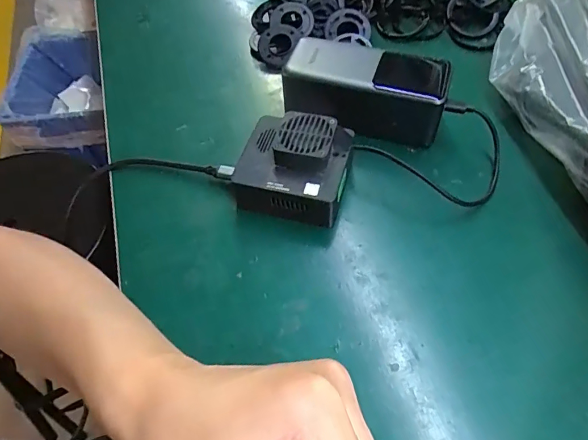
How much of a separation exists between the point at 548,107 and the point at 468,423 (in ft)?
0.746

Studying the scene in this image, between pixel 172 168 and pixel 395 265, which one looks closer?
pixel 395 265

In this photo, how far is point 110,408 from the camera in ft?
0.572

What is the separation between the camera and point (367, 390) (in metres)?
0.257

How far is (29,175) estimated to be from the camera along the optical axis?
0.789 meters

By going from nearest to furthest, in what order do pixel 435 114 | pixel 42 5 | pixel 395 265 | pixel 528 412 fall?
pixel 528 412 < pixel 395 265 < pixel 435 114 < pixel 42 5

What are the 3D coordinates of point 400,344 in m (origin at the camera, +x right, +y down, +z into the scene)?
(0.066, 0.077, 0.268)

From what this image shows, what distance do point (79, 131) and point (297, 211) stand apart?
1.230 m

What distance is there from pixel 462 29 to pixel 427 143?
161 mm

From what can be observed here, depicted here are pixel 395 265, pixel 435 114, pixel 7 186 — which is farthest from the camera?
pixel 7 186

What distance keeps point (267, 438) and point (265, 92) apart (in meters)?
0.333

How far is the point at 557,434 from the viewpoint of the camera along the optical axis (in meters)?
0.238

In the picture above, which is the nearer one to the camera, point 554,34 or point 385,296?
point 385,296

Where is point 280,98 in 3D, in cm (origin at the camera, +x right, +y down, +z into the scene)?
(-1.2, -11.4, 40.5)

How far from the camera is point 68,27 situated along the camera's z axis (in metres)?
1.547

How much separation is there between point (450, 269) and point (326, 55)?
7.77 inches

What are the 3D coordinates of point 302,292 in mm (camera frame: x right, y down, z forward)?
(6, 48, 290)

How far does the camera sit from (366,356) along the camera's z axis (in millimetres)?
266

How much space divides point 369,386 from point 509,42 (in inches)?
12.47

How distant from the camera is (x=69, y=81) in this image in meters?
1.601

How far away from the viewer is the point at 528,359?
26.7 cm

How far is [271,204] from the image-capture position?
1.040 feet

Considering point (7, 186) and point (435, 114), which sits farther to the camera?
point (7, 186)
